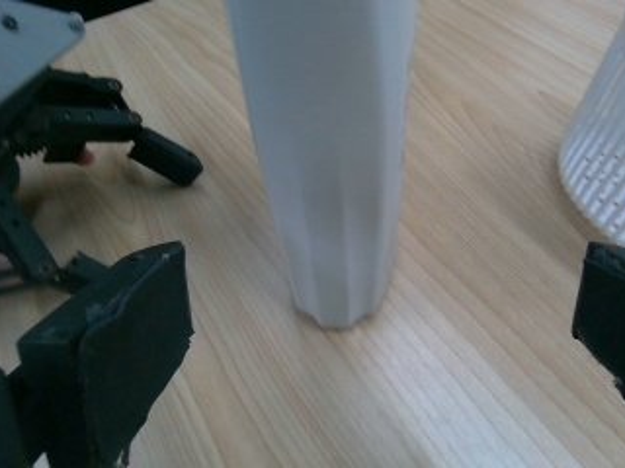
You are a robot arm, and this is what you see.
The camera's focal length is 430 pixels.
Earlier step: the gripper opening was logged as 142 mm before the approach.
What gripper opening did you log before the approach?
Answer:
The gripper opening was logged as 142 mm.
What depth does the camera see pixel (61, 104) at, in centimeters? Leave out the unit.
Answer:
23.4
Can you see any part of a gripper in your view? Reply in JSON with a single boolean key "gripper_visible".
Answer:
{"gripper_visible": true}
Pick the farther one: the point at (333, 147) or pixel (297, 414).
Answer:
pixel (297, 414)
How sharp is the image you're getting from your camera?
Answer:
The image is somewhat soft and grainy, with the background out of focus.
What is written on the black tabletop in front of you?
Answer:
The tabletop is light wood-grain, not black, and no writing is visible on it.
